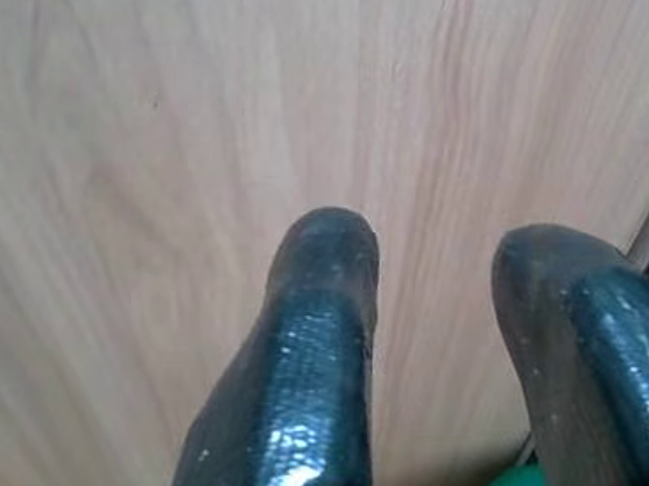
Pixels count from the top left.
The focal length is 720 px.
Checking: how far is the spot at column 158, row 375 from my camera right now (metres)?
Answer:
From where the picture was taken, the spot at column 158, row 375 is about 0.421 m away.
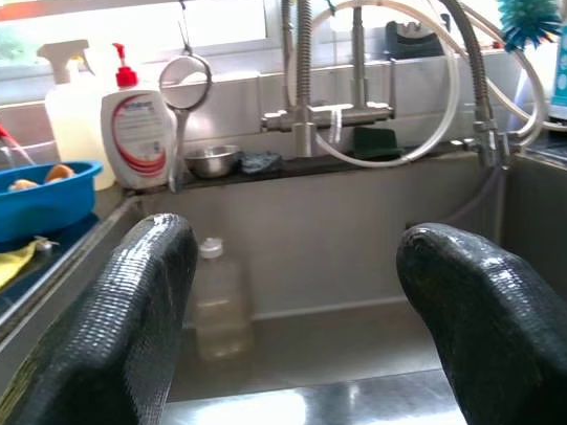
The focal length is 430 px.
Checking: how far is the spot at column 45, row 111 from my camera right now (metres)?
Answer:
From where the picture was taken, the spot at column 45, row 111 is about 0.569 m away.
